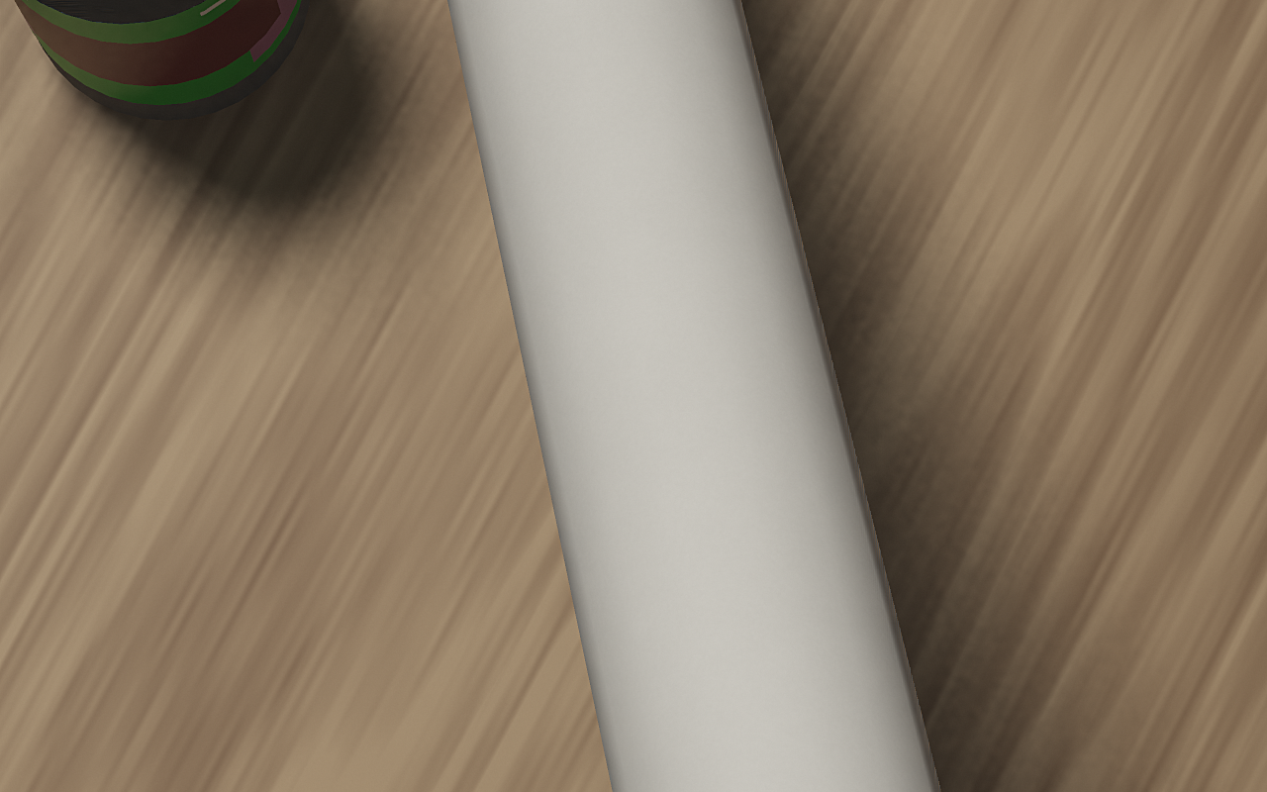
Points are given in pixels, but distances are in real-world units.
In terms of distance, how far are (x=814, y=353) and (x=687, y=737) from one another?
6.5 cm

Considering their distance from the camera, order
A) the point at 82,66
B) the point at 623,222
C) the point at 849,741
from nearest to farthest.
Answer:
the point at 849,741 < the point at 623,222 < the point at 82,66

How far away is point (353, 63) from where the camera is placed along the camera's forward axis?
2.666 ft

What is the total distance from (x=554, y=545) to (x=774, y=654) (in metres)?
0.222

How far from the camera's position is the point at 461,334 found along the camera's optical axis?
807 mm

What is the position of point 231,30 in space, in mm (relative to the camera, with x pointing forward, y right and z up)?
(758, -68, 62)

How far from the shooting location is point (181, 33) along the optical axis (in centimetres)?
74.2

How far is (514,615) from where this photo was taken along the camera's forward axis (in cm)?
80.0

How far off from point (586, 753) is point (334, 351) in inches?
3.36

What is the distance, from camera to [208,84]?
787 millimetres

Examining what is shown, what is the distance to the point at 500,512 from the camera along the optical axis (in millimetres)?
803

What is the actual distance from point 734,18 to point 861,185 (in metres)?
0.163

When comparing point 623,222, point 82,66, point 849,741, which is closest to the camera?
point 849,741

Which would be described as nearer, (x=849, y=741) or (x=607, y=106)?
(x=849, y=741)

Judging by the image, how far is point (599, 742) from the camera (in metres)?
0.798

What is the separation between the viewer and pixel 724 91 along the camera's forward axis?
638mm

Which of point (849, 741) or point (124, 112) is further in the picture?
point (124, 112)

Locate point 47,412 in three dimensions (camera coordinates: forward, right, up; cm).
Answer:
(80.4, -10.5, -0.3)

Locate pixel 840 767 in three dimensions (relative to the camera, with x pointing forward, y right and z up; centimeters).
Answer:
(57.5, 2.7, -4.8)

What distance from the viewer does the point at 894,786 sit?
0.577 meters

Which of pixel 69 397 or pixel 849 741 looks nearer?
pixel 849 741

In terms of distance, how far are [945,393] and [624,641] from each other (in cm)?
22.3

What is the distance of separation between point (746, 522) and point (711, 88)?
7.4cm
